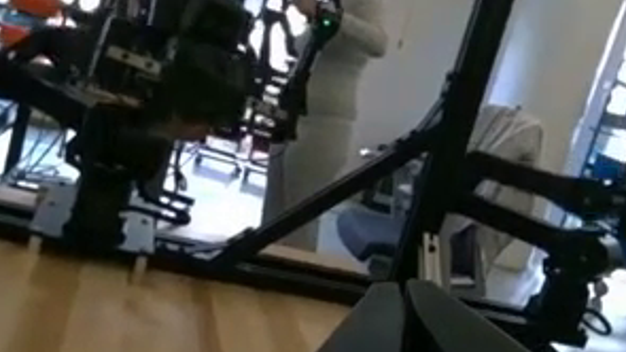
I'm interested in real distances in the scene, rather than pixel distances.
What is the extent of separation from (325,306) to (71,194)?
0.336m

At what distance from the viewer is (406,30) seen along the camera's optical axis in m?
4.118

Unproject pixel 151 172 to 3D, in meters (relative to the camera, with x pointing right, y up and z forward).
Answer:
(-0.175, 0.003, 0.758)

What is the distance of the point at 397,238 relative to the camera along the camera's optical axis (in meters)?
0.853

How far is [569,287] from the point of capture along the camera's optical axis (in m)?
0.914

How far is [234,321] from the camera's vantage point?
683 mm

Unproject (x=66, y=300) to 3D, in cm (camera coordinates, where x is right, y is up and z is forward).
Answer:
(-22.0, -11.1, 62.0)

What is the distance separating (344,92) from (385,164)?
1.395 m

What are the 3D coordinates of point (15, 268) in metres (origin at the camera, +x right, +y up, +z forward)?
(-0.280, -0.087, 0.655)

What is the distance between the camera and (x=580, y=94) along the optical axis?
14.322ft

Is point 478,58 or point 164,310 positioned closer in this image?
point 164,310

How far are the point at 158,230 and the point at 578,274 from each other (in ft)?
1.805

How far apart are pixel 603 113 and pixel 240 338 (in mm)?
4324

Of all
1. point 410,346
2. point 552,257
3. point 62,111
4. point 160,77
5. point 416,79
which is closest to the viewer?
point 410,346

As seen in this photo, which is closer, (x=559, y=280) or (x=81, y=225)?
(x=81, y=225)

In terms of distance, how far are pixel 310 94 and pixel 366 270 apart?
130.1 cm

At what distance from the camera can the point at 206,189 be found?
367.9 centimetres

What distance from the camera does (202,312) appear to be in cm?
67.8

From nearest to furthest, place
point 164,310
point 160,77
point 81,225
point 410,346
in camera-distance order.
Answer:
point 410,346
point 160,77
point 164,310
point 81,225

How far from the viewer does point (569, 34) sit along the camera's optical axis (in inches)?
172.51

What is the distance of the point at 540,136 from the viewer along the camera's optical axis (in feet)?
8.884

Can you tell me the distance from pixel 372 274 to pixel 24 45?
521mm
